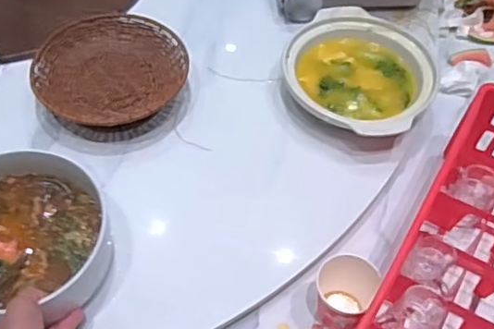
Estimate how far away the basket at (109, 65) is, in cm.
92.4
